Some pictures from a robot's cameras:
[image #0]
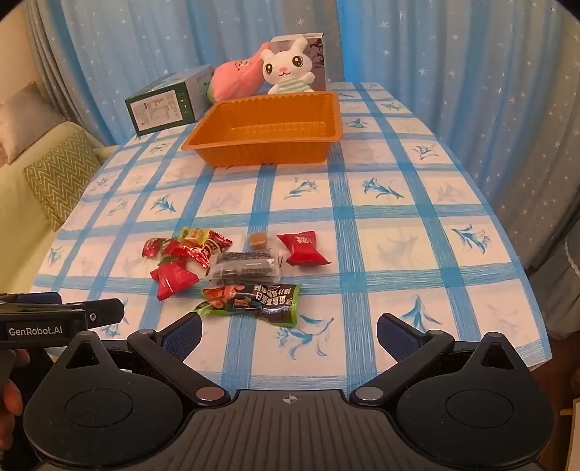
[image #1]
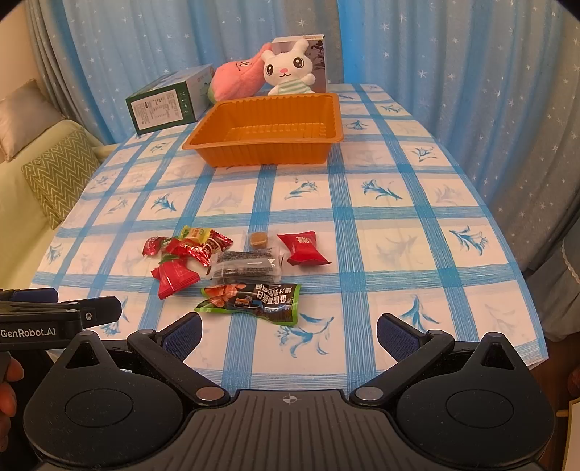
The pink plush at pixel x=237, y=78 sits 63cm from the camera.
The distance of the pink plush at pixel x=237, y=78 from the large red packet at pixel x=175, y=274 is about 61cm.
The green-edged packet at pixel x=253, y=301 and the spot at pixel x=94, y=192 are 51cm apart.
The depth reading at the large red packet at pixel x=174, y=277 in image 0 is 29cm.
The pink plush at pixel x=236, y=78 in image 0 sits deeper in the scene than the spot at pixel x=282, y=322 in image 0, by 36cm.
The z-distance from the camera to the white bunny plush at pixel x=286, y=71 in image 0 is 54cm.
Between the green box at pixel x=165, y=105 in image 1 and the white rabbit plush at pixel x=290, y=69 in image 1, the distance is 35cm.
